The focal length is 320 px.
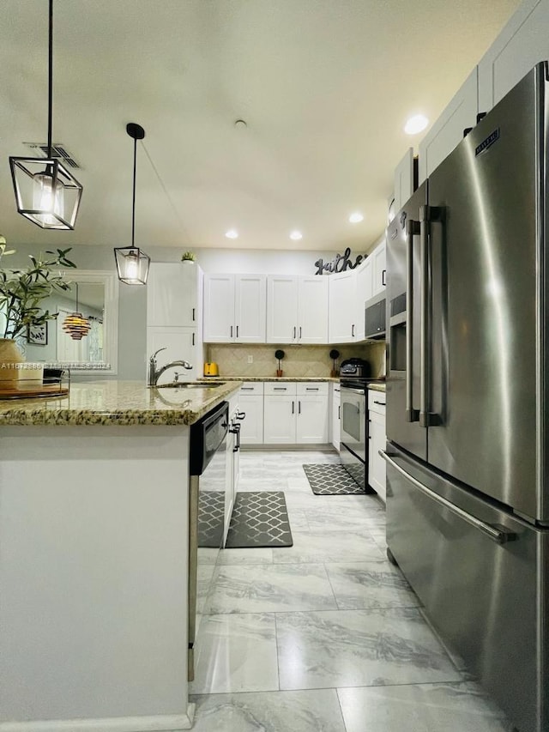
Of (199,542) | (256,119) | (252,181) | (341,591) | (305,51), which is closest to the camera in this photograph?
(199,542)

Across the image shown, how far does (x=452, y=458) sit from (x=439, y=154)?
54.8 inches

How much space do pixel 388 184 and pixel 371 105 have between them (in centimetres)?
104

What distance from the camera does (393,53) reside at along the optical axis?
6.26 feet

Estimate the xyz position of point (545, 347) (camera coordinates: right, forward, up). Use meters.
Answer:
(0.65, 0.79, 0.05)

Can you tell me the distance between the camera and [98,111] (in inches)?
94.8

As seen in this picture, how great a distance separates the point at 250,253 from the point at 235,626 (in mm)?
4526

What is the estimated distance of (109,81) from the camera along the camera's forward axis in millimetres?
2145

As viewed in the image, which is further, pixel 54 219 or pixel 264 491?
pixel 264 491

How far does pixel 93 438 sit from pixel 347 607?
132 cm

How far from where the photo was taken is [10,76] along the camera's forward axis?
2.13 m

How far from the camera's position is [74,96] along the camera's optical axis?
2.27m

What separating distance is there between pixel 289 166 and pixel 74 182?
203 centimetres

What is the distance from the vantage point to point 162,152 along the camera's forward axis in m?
2.82

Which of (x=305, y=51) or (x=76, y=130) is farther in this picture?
(x=76, y=130)

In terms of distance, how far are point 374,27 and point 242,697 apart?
3054 millimetres

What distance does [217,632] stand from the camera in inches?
51.3

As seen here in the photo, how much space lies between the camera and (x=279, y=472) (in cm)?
342

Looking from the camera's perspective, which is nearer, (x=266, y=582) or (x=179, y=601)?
(x=179, y=601)

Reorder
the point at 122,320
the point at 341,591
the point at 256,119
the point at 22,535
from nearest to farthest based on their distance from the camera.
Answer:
the point at 22,535 → the point at 341,591 → the point at 256,119 → the point at 122,320

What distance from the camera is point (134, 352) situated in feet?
15.8

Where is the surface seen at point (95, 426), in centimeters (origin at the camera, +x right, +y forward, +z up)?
(-49, 89, -17)

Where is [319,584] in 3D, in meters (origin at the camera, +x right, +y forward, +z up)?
(0.22, 1.60, -1.08)
